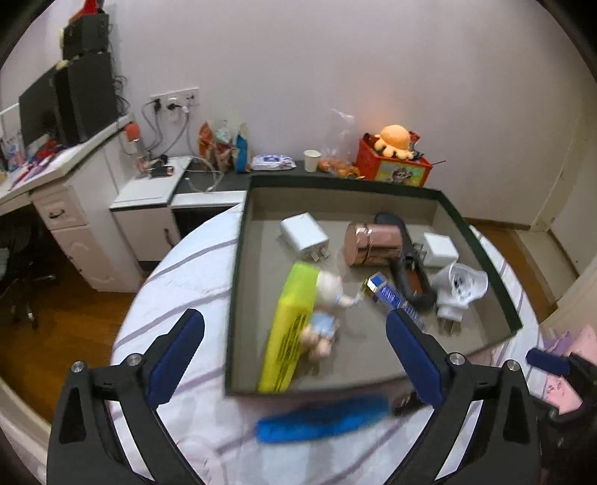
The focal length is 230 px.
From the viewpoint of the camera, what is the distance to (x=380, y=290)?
20.8 cm

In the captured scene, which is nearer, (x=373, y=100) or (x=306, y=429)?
(x=306, y=429)

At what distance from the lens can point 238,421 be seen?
5.27 inches

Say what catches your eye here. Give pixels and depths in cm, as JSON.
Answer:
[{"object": "copper tin", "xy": [373, 244], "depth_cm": 21.7}, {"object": "blue comb", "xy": [322, 418], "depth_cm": 13.3}, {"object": "yellow highlighter", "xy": [289, 328], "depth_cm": 15.0}]

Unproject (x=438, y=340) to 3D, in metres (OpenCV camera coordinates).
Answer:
(0.148, 0.097, 0.186)

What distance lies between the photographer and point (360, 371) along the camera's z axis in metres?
0.168

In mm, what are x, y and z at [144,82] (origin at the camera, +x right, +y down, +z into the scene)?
(-691, -759, 688)

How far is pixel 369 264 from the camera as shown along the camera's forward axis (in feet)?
0.775

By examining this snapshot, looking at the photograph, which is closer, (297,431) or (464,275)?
(297,431)

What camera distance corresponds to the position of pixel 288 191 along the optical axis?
10.98 inches

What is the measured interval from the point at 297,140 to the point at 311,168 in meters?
0.158

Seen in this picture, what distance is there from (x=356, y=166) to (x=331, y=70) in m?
0.496

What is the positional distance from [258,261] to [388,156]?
87.8 cm

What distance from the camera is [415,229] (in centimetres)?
30.1

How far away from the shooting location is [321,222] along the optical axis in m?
0.293

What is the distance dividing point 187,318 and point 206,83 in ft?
3.459

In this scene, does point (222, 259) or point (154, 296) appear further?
point (222, 259)

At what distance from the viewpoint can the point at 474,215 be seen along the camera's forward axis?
4.815ft
